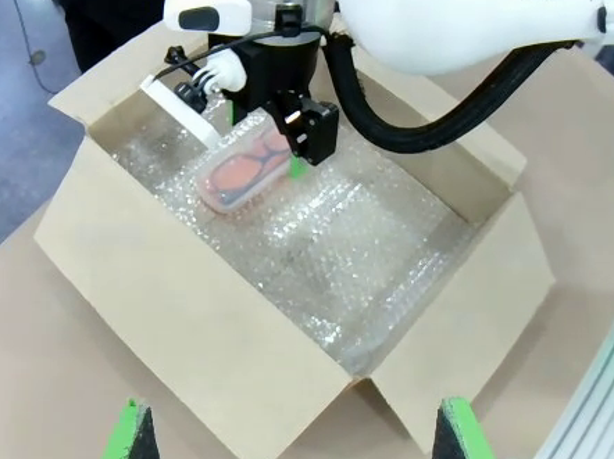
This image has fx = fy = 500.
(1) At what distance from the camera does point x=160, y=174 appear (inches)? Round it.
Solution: ~22 inches.
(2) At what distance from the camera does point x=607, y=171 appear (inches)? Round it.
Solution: ~25 inches.
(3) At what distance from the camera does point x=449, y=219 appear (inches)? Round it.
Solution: ~22 inches.
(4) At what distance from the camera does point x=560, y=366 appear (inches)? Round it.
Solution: ~20 inches.
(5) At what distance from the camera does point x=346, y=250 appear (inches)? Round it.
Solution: ~21 inches.
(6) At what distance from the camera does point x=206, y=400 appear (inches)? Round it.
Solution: ~16 inches.
